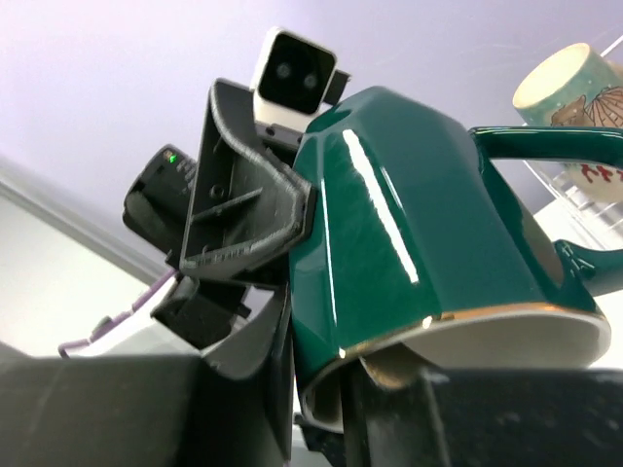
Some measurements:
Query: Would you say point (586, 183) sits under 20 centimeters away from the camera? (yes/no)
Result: no
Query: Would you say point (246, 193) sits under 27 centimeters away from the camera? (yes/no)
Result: yes
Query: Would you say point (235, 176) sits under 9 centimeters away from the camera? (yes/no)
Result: no
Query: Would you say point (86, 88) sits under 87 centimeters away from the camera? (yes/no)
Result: yes
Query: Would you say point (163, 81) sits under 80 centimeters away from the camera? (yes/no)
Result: yes
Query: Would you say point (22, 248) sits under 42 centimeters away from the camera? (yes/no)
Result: no
